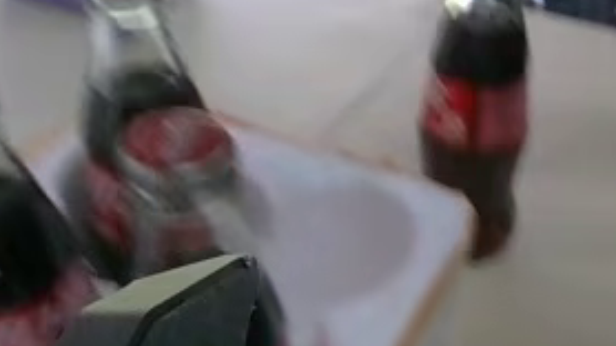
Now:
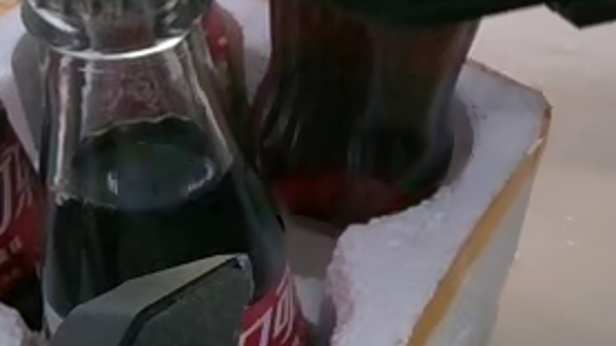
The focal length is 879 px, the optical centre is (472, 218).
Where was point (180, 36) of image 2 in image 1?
[222, 199]
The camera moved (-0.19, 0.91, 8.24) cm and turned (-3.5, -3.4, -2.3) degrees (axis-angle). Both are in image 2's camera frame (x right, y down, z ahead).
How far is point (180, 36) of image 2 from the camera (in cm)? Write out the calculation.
In image 1: (222, 199)
Lens distortion: small
Without the rotation = (222, 199) rotated by (3.5, 3.4, 2.3) degrees = (279, 137)
Parallax in y = 137 - 36 = 101 px
Pixels from centre = 137 - 218 = -81 px
Depth = (focal length · move down - pixels from centre · move ahead) / parallax = (879 · 0.91 - (-81) · 8.24) / 101 = (799.89 - (-667.44)) / 101 = 1467.33 / 101 = 14.5 cm
